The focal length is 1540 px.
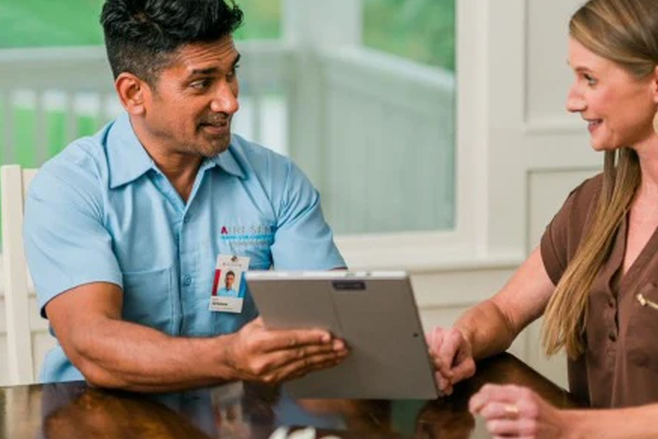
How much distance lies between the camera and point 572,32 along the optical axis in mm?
2206

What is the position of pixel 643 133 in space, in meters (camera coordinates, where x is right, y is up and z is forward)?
(0.44, 0.12, 2.18)

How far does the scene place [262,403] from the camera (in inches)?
83.5

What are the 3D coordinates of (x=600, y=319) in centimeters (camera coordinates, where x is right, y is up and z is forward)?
(39, -14, 223)

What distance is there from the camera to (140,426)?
6.70ft

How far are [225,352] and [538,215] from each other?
5.35ft

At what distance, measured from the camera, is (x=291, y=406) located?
2111 mm

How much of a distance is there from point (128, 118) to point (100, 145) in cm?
7

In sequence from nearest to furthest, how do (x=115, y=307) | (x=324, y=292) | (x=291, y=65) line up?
(x=324, y=292), (x=115, y=307), (x=291, y=65)

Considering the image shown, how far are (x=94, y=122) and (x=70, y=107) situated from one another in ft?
0.21

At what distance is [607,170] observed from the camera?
2.29m

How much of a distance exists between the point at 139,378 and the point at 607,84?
773 millimetres

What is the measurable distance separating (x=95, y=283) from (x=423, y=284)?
1388 mm

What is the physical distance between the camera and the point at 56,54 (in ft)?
11.1

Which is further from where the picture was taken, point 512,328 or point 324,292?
point 512,328

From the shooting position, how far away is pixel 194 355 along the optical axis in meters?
2.14

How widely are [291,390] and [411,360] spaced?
183 mm

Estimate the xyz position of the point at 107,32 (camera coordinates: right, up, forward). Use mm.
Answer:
(-357, 302, 2465)

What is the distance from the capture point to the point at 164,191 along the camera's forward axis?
8.05ft

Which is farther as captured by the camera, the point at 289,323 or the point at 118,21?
the point at 118,21

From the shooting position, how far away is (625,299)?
7.18ft

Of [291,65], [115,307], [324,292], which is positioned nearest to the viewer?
[324,292]

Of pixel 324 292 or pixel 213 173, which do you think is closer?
pixel 324 292
